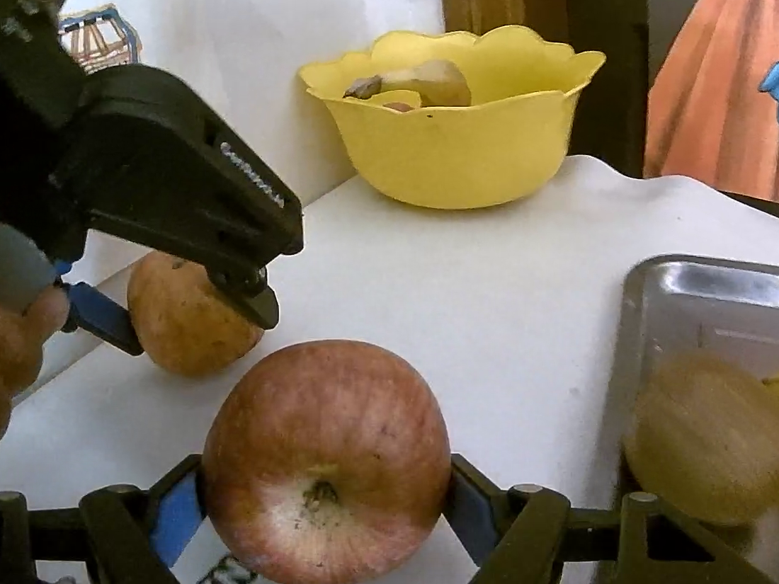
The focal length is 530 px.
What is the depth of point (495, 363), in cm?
23.3
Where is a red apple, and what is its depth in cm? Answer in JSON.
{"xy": [325, 461], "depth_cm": 11.0}
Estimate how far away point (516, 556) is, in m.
0.069
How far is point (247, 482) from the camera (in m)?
0.113
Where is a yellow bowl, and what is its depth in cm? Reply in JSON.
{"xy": [494, 151], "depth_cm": 29.3}
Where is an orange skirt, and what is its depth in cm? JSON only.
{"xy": [714, 132], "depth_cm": 50.8}
